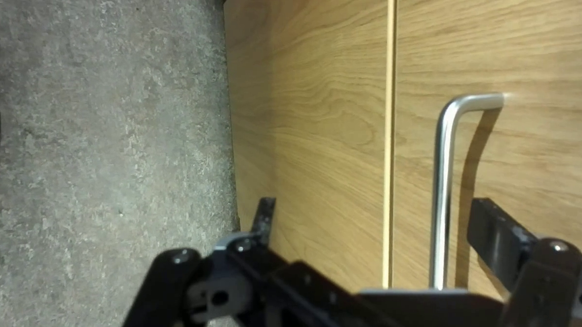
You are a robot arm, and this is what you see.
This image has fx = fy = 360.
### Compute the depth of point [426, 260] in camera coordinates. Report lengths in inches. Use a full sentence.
Along the camera's viewing axis, point [426, 260] is 8.4 inches out.

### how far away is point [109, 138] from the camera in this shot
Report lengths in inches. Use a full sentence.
Along the camera's viewing axis, point [109, 138] is 31.2 inches out.

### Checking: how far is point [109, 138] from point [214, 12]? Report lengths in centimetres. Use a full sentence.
Point [214, 12] lies at a distance from point [109, 138] of about 36.4 centimetres.

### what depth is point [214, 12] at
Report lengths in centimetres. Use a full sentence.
Looking through the camera, point [214, 12] is about 81.7 centimetres away.

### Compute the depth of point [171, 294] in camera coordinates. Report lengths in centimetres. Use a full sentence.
The distance from the camera to point [171, 294] is 9.3 centimetres.

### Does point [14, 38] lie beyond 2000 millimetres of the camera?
no

